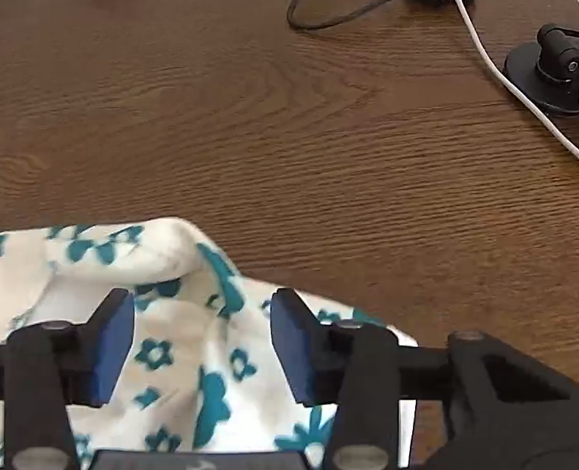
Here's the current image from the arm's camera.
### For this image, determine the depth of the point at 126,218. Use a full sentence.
The estimated depth of the point at 126,218 from the camera is 25.0 centimetres.

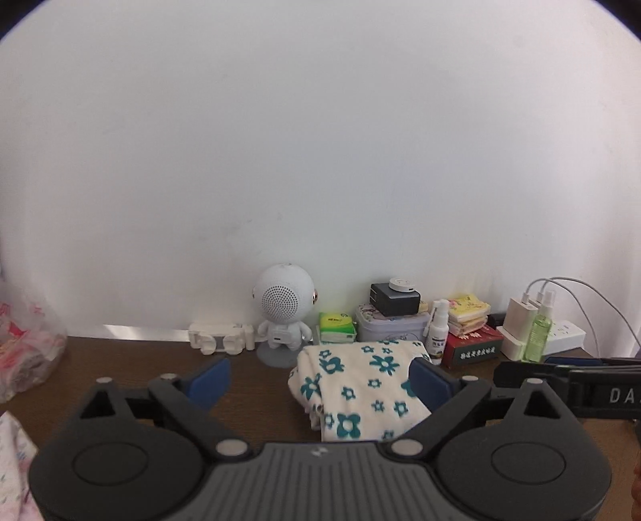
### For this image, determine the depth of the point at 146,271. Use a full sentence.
The estimated depth of the point at 146,271 from the camera is 40.6 centimetres.

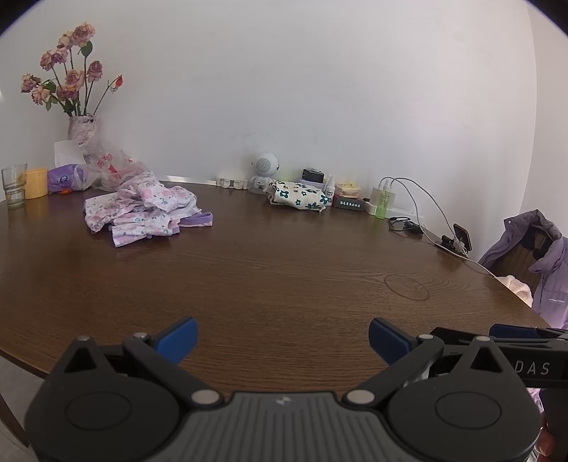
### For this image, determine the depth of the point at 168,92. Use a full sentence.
The estimated depth of the point at 168,92 from the camera is 70.3 centimetres.

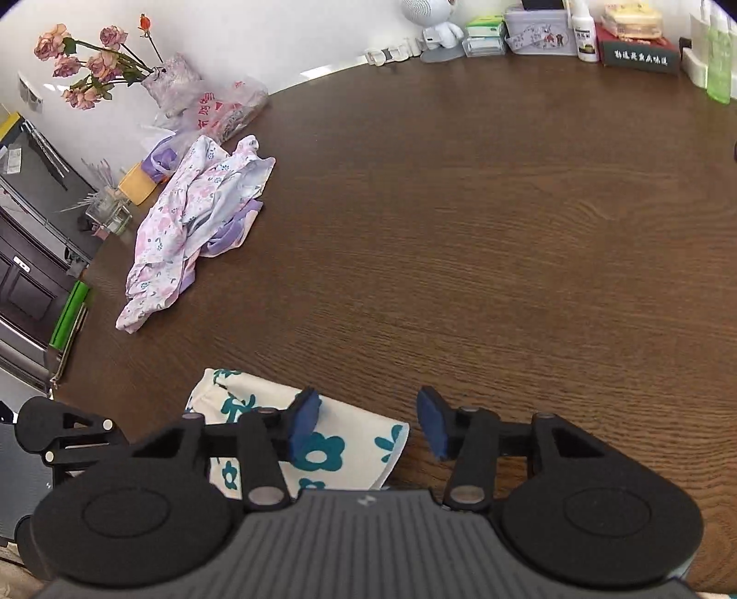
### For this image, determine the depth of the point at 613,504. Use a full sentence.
The estimated depth of the point at 613,504 from the camera is 4.4 centimetres.

